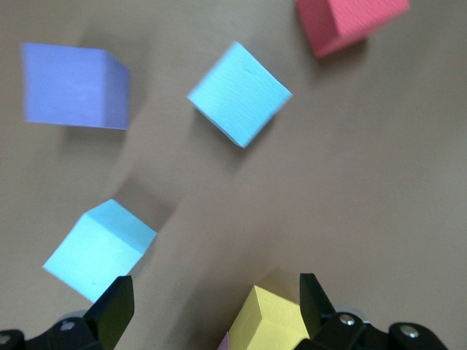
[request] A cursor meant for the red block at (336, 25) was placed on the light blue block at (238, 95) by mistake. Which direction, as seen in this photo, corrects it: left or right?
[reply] right
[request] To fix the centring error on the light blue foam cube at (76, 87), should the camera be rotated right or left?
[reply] left
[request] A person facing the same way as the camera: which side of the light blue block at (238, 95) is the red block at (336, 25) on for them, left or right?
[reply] right
